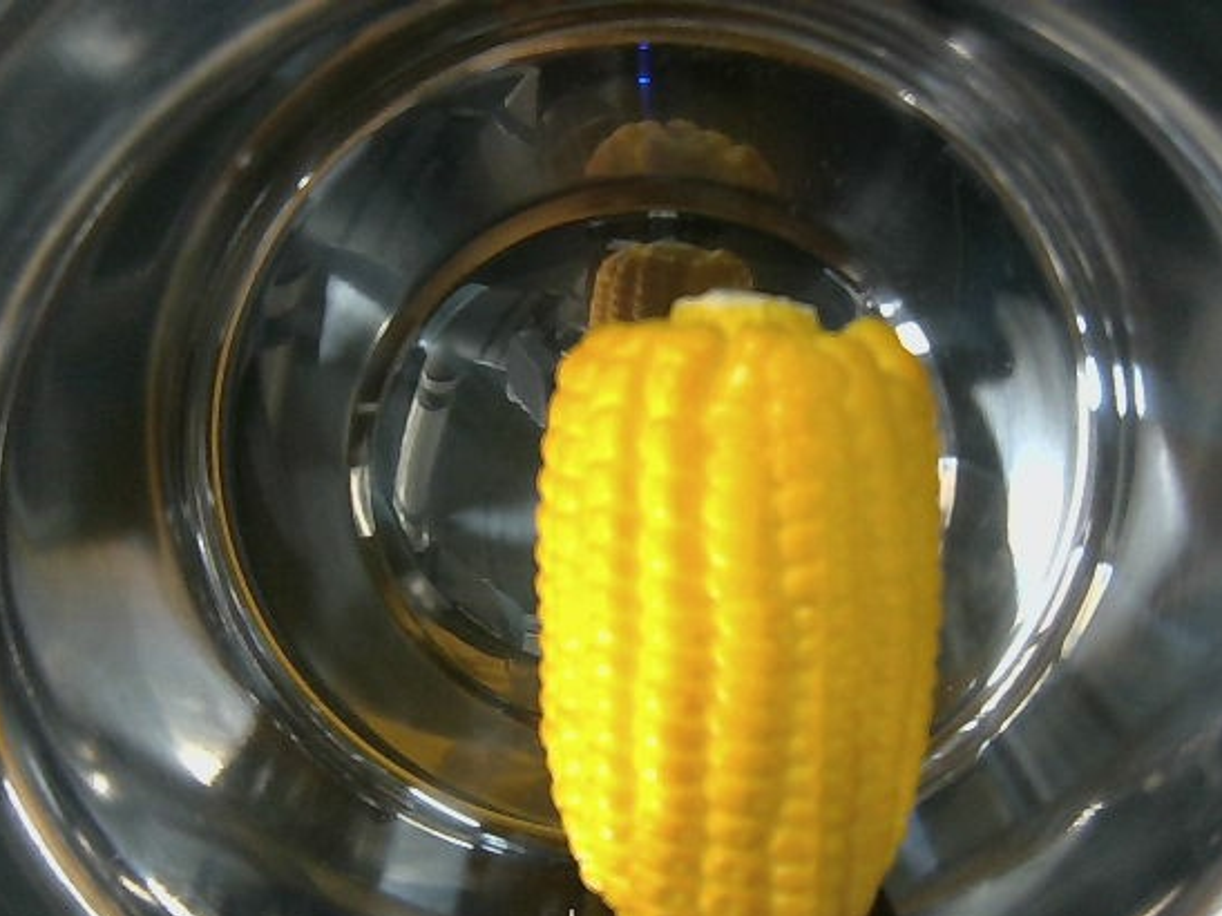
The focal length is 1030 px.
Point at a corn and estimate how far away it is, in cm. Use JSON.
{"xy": [736, 552], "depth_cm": 10.7}
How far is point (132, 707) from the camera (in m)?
0.184
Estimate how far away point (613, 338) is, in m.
0.116
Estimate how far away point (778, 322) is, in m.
0.115
